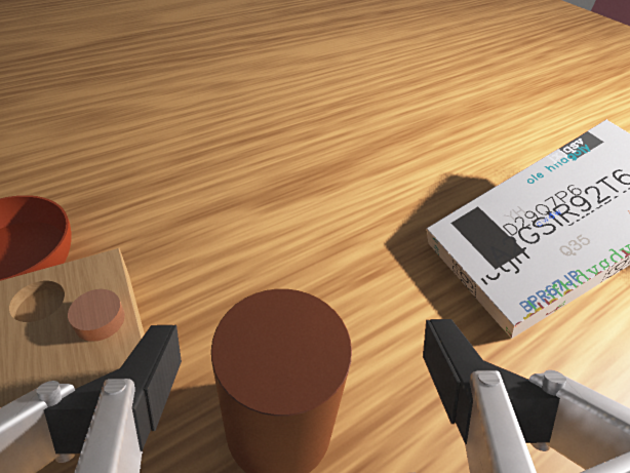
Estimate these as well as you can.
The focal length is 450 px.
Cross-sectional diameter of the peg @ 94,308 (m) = 0.024 m
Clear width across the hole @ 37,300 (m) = 0.026 m
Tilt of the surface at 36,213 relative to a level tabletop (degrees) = 71 deg
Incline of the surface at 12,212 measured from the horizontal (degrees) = 73 deg
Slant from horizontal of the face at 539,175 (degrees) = 22 deg
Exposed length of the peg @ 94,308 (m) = 0.010 m
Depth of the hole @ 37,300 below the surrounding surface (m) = 0.008 m
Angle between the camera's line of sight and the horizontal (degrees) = 47 deg
